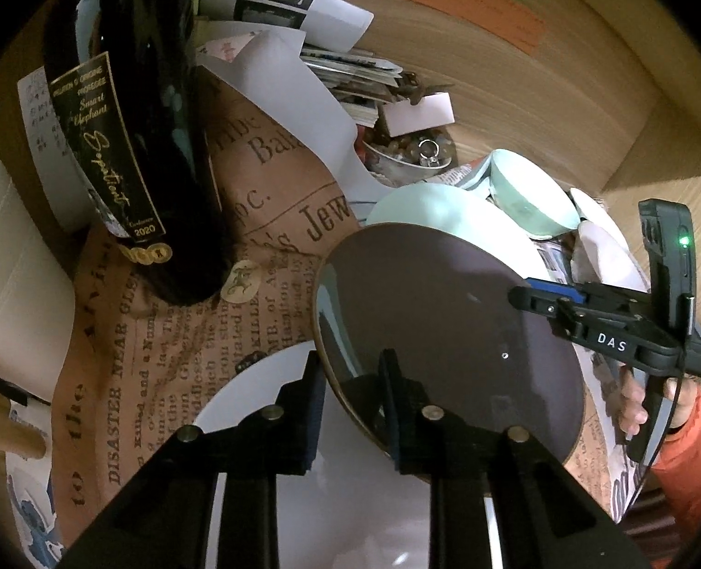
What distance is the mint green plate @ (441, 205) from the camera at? Somewhere near 25.9 cm.
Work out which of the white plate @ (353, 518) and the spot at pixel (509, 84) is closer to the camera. The white plate @ (353, 518) is nearer.
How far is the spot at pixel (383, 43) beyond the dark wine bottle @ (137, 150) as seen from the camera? It's 13.9 cm farther away.
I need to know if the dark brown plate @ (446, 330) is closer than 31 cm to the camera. Yes
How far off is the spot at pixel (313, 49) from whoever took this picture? Depth: 13.8 cm.
